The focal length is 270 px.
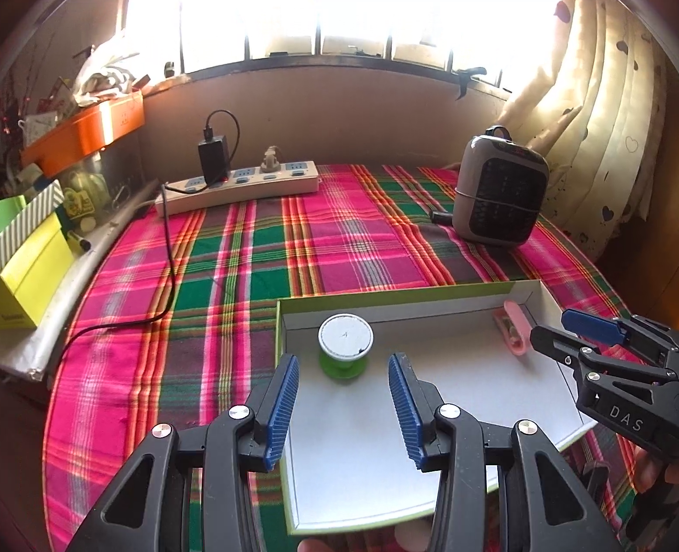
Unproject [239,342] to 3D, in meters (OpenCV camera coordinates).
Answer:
(-0.078, 0.051, 0.194)

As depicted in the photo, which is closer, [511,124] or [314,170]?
[314,170]

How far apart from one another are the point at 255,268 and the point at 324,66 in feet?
1.40

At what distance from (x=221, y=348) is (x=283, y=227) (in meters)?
0.17

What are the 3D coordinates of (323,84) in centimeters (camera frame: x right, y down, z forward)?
(-3.2, -37.2, 42.5)

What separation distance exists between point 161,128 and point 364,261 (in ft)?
1.67

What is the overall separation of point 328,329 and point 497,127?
1.050ft

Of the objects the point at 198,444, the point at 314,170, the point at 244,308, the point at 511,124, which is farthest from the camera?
the point at 511,124

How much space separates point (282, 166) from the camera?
402 mm

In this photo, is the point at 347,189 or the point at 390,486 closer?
the point at 390,486

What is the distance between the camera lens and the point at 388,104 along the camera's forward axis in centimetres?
46.1

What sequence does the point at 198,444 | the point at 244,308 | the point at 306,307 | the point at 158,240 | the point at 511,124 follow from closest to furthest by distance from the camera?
the point at 198,444 → the point at 306,307 → the point at 244,308 → the point at 158,240 → the point at 511,124

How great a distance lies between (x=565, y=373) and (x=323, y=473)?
219 millimetres

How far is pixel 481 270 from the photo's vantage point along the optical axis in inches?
10.57

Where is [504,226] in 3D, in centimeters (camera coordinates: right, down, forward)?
(19.9, -6.2, 27.7)

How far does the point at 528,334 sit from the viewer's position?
17.9 cm

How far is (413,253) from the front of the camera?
28.3 cm

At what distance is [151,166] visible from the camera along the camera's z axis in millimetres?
445

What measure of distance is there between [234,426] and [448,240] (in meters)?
0.30

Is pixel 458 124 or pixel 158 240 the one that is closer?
pixel 158 240

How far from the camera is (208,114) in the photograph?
41.9 cm

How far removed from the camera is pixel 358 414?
15.6 cm

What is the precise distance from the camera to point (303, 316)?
194 mm
